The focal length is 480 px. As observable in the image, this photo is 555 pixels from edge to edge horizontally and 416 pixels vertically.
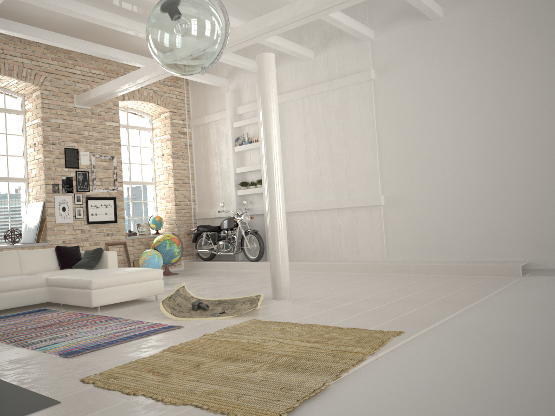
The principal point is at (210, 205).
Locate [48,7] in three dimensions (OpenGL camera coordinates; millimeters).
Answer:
(-2233, 2720, -6646)

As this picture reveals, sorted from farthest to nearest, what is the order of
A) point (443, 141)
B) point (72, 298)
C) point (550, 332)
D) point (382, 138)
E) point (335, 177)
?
1. point (335, 177)
2. point (382, 138)
3. point (443, 141)
4. point (72, 298)
5. point (550, 332)

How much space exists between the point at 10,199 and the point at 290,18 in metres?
6.08

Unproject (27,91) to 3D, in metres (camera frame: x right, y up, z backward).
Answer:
(-3.48, 2.17, -9.19)

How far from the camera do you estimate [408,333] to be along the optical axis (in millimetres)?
3901

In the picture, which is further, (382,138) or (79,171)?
(79,171)

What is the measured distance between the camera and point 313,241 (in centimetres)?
947

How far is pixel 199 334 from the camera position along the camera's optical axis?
4.34 meters

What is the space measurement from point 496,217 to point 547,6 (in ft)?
10.1

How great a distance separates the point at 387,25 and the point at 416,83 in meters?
1.21

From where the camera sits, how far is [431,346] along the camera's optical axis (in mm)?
3575

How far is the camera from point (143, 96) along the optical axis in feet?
35.2

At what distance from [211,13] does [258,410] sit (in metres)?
2.22

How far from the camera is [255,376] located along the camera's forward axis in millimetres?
3043

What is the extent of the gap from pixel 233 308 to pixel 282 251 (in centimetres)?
100

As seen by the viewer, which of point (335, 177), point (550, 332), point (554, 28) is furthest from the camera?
point (335, 177)

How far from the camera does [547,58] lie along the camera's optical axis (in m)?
6.84

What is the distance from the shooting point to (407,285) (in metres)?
6.58

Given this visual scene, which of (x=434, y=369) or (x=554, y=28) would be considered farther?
(x=554, y=28)

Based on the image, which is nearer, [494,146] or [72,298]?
[72,298]

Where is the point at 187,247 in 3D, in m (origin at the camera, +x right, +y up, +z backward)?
(-0.56, -0.99, -11.35)

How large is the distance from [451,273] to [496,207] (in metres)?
1.23

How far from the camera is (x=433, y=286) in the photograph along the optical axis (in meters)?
6.35
